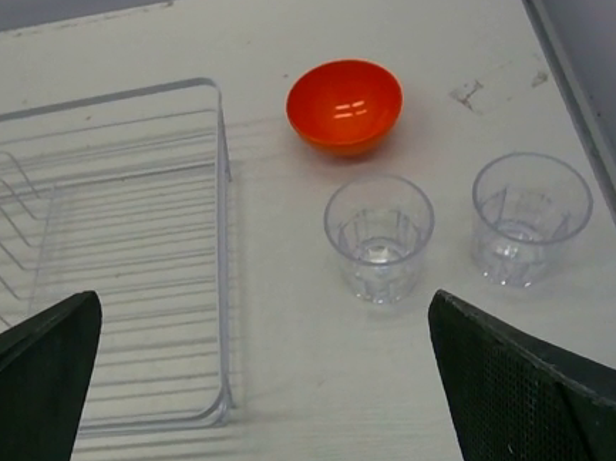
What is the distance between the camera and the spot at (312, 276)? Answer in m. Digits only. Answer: 0.514
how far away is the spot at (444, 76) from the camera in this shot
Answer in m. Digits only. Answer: 0.621
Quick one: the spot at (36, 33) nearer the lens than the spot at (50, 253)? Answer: No
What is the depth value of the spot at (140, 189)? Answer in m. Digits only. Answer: 0.592
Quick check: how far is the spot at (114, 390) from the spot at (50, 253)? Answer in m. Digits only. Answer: 0.173
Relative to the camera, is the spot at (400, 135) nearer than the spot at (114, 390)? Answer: No
